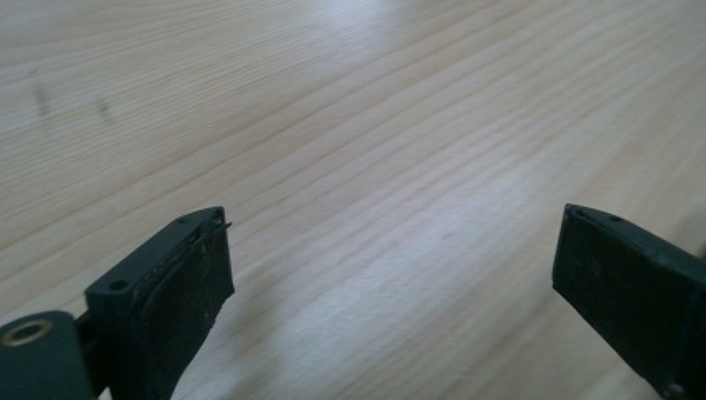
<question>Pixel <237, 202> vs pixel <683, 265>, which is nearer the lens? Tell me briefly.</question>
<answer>Pixel <683, 265>, it seems.</answer>
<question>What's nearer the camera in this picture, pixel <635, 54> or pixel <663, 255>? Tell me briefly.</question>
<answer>Closer: pixel <663, 255></answer>
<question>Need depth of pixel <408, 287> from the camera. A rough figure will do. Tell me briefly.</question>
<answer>That's 12 centimetres.</answer>
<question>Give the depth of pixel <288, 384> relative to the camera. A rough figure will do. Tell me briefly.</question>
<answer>Roughly 10 centimetres.</answer>
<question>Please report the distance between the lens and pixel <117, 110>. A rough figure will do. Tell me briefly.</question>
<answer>15 centimetres from the camera.</answer>
